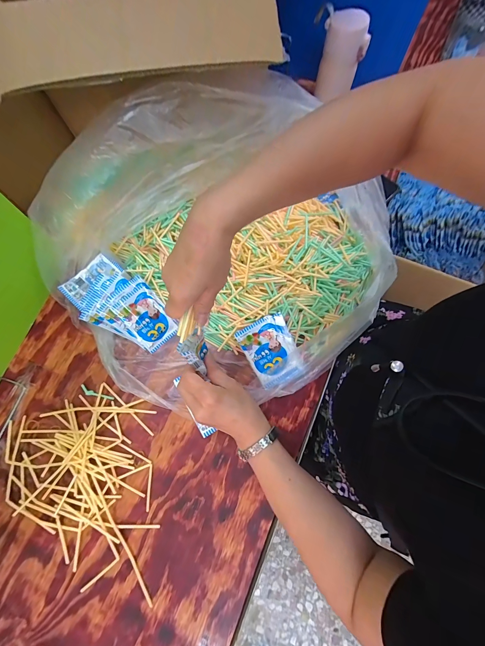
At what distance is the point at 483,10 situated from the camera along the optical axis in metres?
0.891

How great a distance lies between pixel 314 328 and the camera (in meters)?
0.480

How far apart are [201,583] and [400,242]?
0.918 m

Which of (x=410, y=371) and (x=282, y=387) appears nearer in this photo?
(x=410, y=371)

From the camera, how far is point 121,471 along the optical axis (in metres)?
0.431

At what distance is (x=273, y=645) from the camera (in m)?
0.849

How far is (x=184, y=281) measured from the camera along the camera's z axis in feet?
0.897

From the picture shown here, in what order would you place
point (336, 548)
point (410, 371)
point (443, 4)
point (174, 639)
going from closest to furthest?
1. point (410, 371)
2. point (336, 548)
3. point (174, 639)
4. point (443, 4)

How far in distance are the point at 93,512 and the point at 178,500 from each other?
126 mm

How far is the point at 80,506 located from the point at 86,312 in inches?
11.92

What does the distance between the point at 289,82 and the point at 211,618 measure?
79.9 centimetres

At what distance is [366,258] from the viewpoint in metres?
0.514

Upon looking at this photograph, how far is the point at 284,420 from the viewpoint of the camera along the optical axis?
457 mm

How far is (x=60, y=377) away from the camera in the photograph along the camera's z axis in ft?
1.606

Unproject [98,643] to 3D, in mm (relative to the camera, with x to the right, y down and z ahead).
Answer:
(-196, 437, 372)

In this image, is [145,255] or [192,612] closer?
[192,612]

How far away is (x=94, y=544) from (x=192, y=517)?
148mm

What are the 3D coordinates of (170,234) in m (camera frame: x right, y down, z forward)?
(-0.130, -0.158, 0.507)

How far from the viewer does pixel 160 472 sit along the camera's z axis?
0.436m

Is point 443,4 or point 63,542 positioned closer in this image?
point 63,542

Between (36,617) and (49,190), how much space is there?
0.621m

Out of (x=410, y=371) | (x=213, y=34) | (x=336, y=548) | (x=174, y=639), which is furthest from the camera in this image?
(x=213, y=34)

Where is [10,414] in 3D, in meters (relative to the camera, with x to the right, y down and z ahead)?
(-0.391, 0.156, 0.468)
